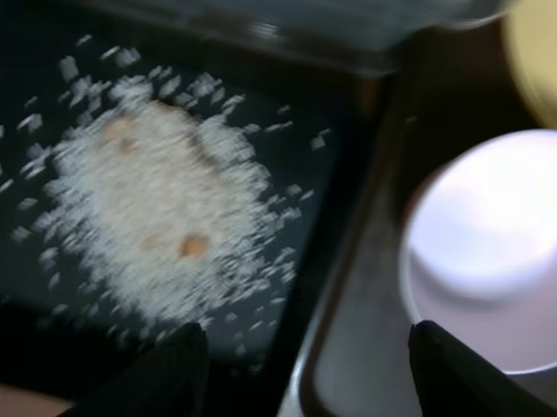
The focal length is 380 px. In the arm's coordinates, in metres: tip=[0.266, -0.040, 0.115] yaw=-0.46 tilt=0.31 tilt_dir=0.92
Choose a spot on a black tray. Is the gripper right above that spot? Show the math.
Black tray: pixel (1, 291)
Going straight down, the gripper lands at: (291, 234)
Error right in the image ~ -0.166 m
Error up in the image ~ -0.033 m
Image right, in the arm's axes = (cos(yaw), sin(yaw)) = (cos(-0.46), sin(-0.46)) = (0.896, -0.444)
Image up, in the arm's axes = (-sin(yaw), cos(yaw)) = (0.444, 0.896)
Move = error right * image right + error up * image up = -0.166 * (0.896, -0.444) + (-0.033) * (0.444, 0.896) = (-0.163, 0.044) m
Goal = tip + move = (0.266, -0.040) + (-0.163, 0.044) = (0.103, 0.004) m
Distance to move = sqrt((-0.163)**2 + 0.044**2) = 0.169 m
Lined up (within 0.02 m)? 0.169 >= 0.02, so no
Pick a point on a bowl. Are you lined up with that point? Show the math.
Bowl: pixel (529, 248)
Going straight down, the gripper lands at: (291, 234)
Error right in the image ~ 0.142 m
Error up in the image ~ -0.009 m
Image right, in the arm's axes = (cos(yaw), sin(yaw)) = (cos(-0.46), sin(-0.46)) = (0.896, -0.444)
Image up, in the arm's axes = (-sin(yaw), cos(yaw)) = (0.444, 0.896)
Move = error right * image right + error up * image up = 0.142 * (0.896, -0.444) + (-0.009) * (0.444, 0.896) = (0.123, -0.071) m
Goal = tip + move = (0.266, -0.040) + (0.123, -0.071) = (0.389, -0.111) m
Distance to move = sqrt(0.123**2 + (-0.071)**2) = 0.142 m
Lined up (within 0.02 m)? 0.142 >= 0.02, so no
